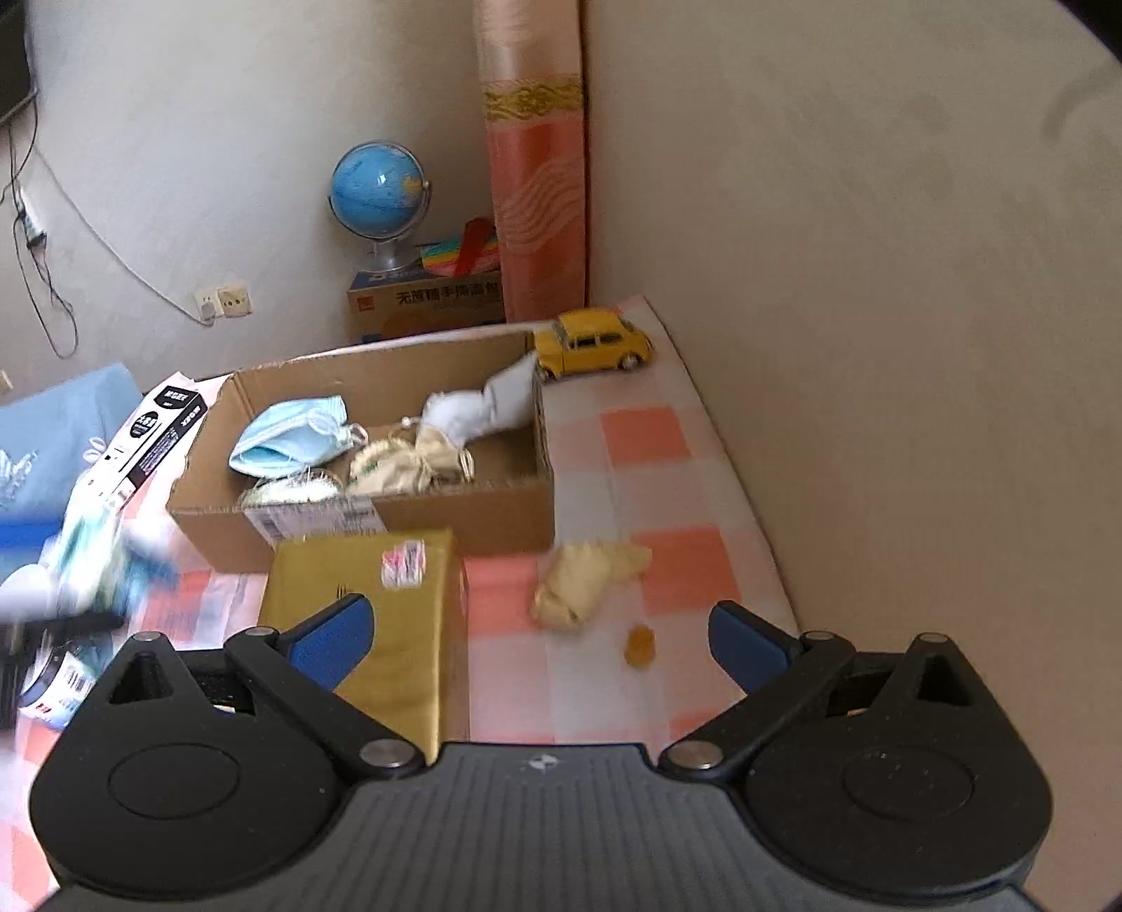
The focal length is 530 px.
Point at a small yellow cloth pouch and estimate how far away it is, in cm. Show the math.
Position in the image: (583, 579)
Opposite edges: (559, 547), (605, 600)
Apparent size = sqrt((605 - 559)^2 + (600 - 547)^2) = 70 px
Real size ≈ 3.6 cm
Depth = focal length * real size / apparent size = 530 * 3.6 / 70 = 27.3 cm
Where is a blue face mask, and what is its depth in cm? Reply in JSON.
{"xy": [295, 432], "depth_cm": 31.6}
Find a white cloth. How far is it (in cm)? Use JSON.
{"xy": [484, 407], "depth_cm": 33.3}
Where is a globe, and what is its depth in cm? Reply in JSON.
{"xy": [379, 186], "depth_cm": 85.7}
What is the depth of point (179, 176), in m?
0.88
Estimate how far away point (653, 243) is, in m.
0.47
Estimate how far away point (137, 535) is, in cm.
33.0
